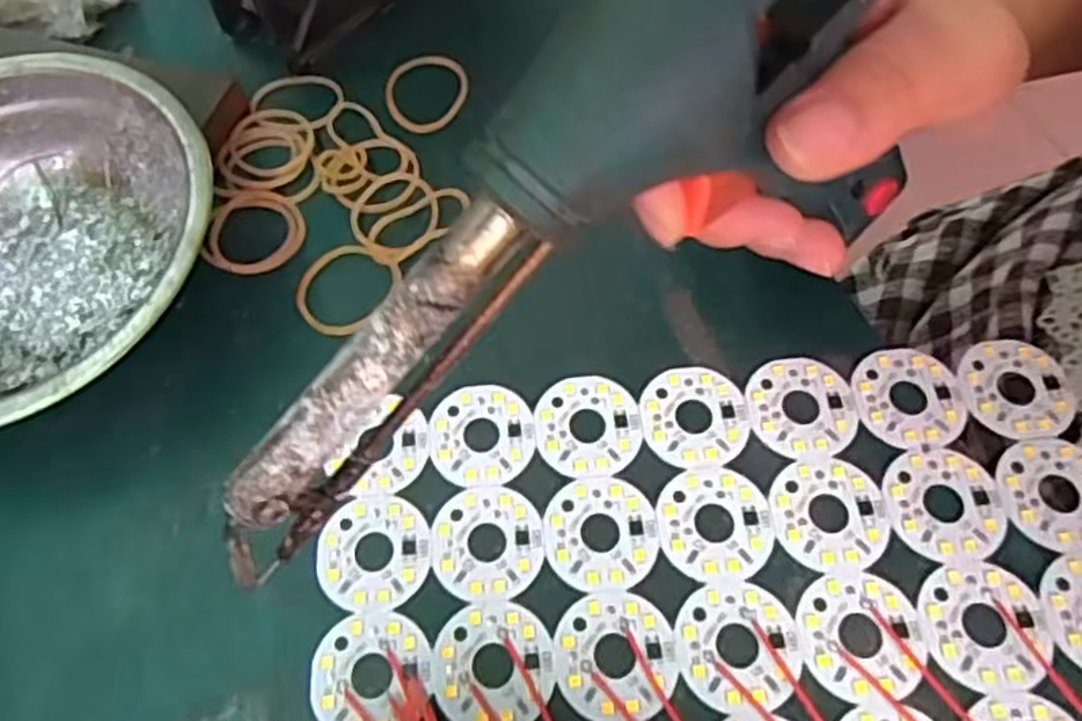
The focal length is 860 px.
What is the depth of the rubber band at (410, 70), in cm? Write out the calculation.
Opposite edges: (383, 92), (468, 92)
Actual size ≈ 3.2 cm
Apparent size = 468 − 383 = 85 px
Distance from the camera = focal length × actual size ÷ apparent size = 860 × 3.2 ÷ 85 = 32.4 cm
